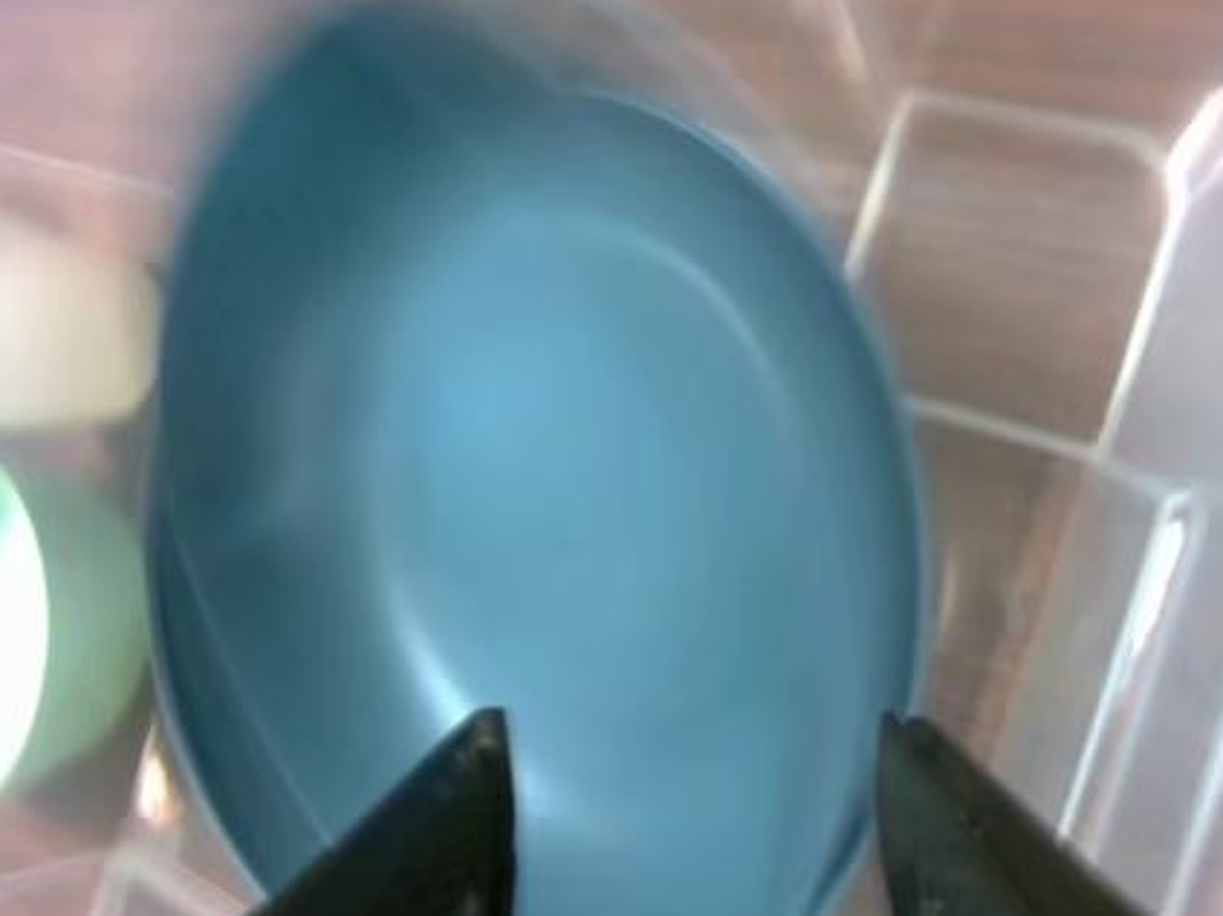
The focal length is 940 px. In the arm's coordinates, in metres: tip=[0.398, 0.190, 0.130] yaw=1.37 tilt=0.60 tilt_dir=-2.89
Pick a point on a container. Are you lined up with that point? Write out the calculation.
Container: at (1155, 111)
Going straight down, the gripper lands at: (886, 609)
Offset right in the picture ≈ 0.065 m
Offset up in the picture ≈ 0.119 m
Picture right, in the arm's axes = (cos(yaw), sin(yaw)) = (cos(1.37), sin(1.37)) = (0.199, 0.980)
Picture up, in the arm's axes = (-sin(yaw), cos(yaw)) = (-0.980, 0.199)
Move = offset right × picture right + offset up × picture up = 0.065 × (0.199, 0.980) + 0.119 × (-0.980, 0.199) = (-0.104, 0.087) m
Goal = tip + move = (0.398, 0.190) + (-0.104, 0.087) = (0.294, 0.277) m
Distance to move = √((-0.104)² + 0.087²) = 0.136 m
Lined up (within 0.02 m)? 0.136 ≥ 0.02, so no
